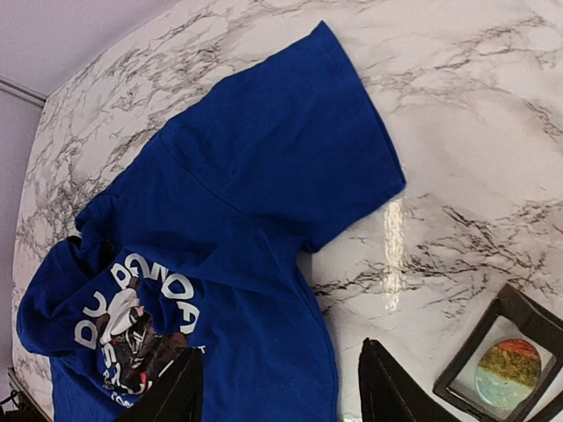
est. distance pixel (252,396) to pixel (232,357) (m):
0.04
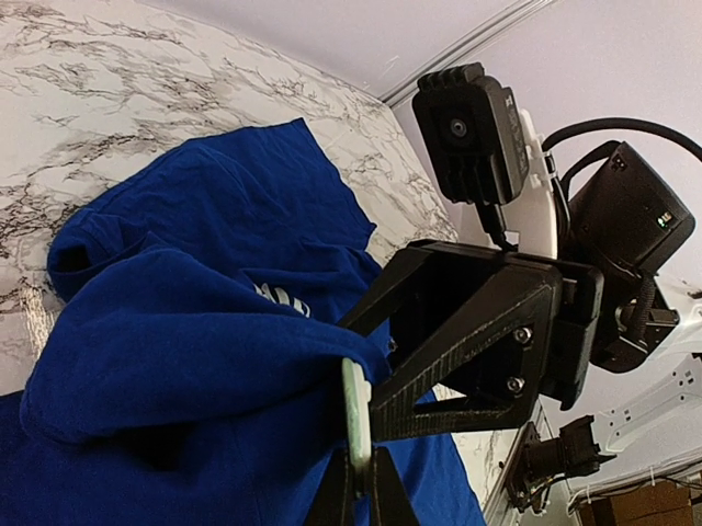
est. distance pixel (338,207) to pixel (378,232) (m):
0.08
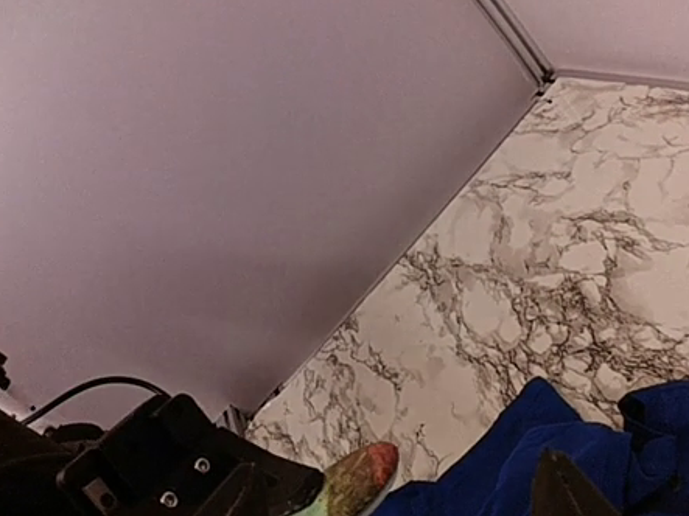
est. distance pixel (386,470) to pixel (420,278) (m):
0.54
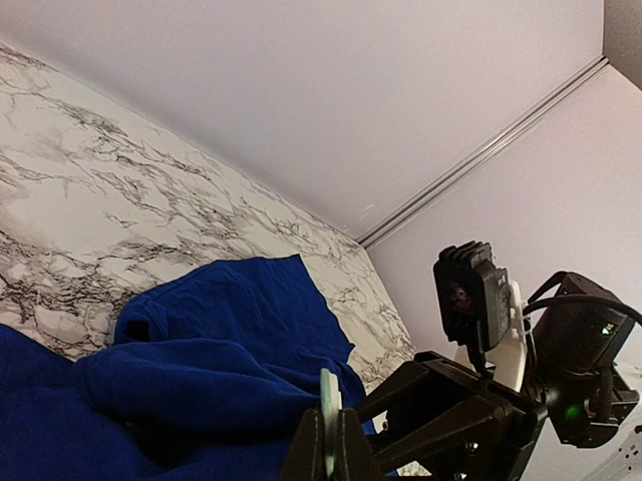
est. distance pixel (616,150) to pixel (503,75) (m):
0.36
